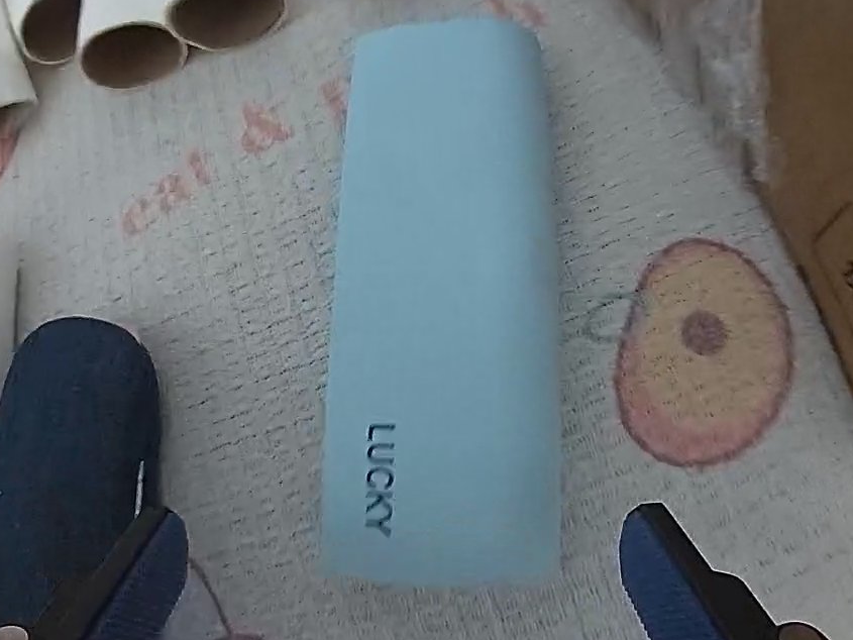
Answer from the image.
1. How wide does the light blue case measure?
56 millimeters.
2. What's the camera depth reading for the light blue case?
147 millimeters.
